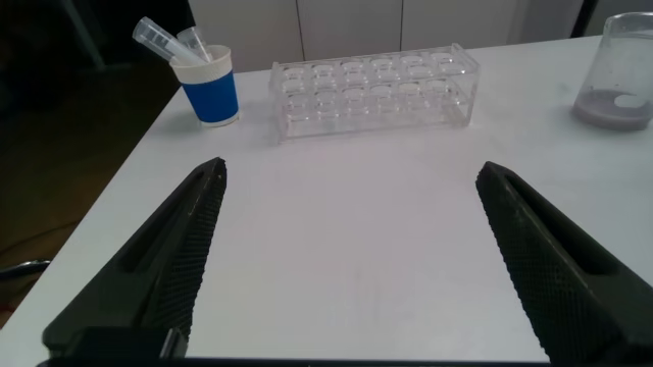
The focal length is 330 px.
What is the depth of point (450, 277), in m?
0.252
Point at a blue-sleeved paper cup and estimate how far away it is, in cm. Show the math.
Pixel: (207, 80)
Edge pixels: (203, 65), (223, 125)
Span in pixels = sqrt((223 - 203)^2 + (125 - 65)^2) = 63 px
Actual span: about 8.6 cm
Depth = focal length * actual span / span in pixels = 330 * 8.6 / 63 = 45.0 cm
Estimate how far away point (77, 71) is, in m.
2.950
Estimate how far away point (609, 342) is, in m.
0.062
